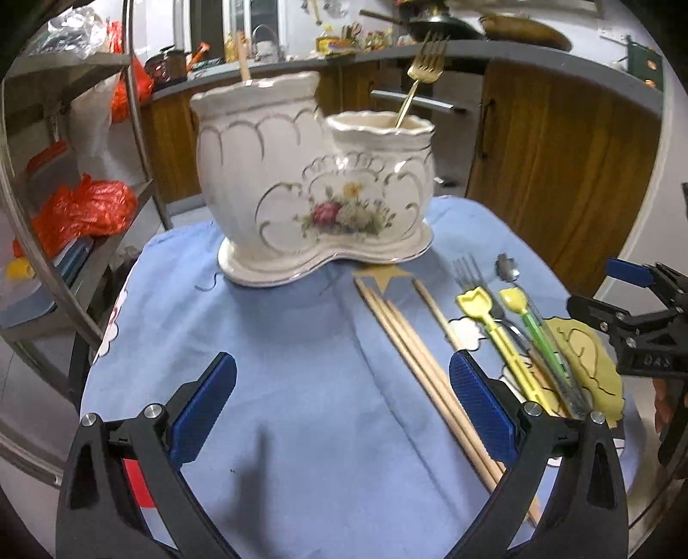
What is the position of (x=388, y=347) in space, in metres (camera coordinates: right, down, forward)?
(0.030, 0.042, 0.164)

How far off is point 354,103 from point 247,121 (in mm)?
1274

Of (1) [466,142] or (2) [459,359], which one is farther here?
(1) [466,142]

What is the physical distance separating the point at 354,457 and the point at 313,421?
3.0 cm

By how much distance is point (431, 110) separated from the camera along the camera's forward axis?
61.1 centimetres

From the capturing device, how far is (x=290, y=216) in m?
0.155

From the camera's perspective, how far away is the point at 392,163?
150 millimetres

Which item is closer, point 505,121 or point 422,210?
point 422,210

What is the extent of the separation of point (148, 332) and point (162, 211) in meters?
0.743

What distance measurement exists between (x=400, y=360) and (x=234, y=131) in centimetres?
16.4

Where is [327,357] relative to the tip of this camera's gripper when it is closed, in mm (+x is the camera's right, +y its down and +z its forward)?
(-8, 12, 28)

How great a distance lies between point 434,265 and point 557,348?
13.1cm

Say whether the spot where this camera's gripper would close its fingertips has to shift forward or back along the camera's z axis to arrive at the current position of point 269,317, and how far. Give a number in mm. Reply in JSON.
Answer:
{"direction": "forward", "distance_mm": 50}

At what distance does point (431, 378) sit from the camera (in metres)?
0.145

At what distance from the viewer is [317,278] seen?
0.209 metres

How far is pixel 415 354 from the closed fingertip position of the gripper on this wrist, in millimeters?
55

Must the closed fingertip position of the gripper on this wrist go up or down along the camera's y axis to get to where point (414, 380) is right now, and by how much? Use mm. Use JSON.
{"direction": "down", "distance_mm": 24}

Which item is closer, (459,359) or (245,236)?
(459,359)

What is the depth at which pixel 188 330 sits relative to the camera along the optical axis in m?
0.165

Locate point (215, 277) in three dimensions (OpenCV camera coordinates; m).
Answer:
(-0.105, -0.004, 0.205)

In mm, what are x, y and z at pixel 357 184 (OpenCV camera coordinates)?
(10, -61, 158)

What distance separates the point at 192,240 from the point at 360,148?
0.194 meters

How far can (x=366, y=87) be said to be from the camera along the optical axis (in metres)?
0.934

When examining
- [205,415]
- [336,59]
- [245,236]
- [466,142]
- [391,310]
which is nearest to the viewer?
[205,415]

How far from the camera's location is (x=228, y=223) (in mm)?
156

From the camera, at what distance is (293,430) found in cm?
12.5

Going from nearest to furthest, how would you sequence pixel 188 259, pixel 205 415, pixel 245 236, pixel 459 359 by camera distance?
1. pixel 205 415
2. pixel 459 359
3. pixel 245 236
4. pixel 188 259
